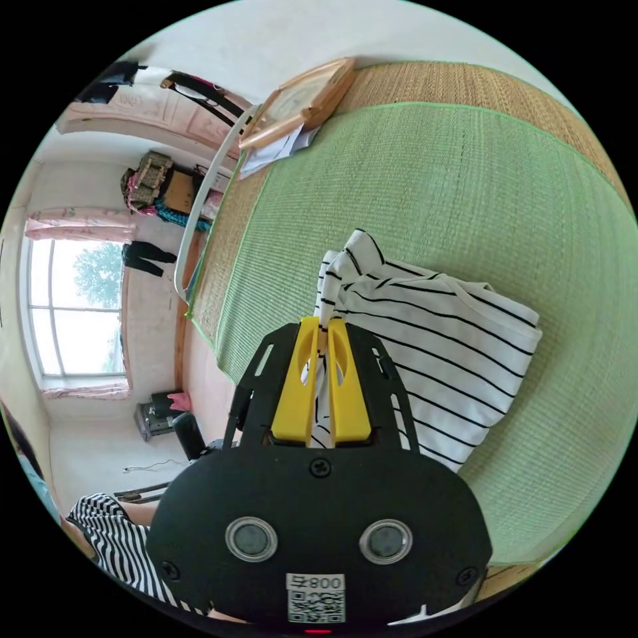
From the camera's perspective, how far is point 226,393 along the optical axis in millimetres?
1629

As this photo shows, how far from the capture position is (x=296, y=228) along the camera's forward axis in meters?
0.339

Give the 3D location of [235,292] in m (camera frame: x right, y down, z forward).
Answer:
(-0.231, -0.086, 0.459)

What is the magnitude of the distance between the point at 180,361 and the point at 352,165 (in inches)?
132.99

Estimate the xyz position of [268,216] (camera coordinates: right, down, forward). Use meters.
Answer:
(-0.129, -0.260, 0.393)

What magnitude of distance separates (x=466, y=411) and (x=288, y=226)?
0.428m

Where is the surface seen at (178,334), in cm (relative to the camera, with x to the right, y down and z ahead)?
(-216.8, 13.4, 232.3)

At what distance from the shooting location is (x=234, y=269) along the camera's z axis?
0.470 m

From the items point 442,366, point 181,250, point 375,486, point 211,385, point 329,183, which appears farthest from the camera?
point 211,385

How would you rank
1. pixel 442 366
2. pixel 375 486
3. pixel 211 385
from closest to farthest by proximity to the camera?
1. pixel 375 486
2. pixel 442 366
3. pixel 211 385

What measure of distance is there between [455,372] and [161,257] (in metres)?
2.844

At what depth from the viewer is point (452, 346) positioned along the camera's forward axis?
0.180 m

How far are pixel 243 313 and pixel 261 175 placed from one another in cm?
40.5

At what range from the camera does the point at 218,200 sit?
4.809ft

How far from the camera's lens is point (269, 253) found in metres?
0.384

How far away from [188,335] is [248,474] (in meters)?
2.991

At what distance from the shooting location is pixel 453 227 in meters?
0.182

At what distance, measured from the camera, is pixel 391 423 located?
0.205 feet

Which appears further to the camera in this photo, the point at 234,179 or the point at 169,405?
the point at 169,405

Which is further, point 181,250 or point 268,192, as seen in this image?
point 181,250

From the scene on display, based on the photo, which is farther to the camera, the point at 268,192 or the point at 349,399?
the point at 268,192

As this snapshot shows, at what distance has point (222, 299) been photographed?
19.82 inches
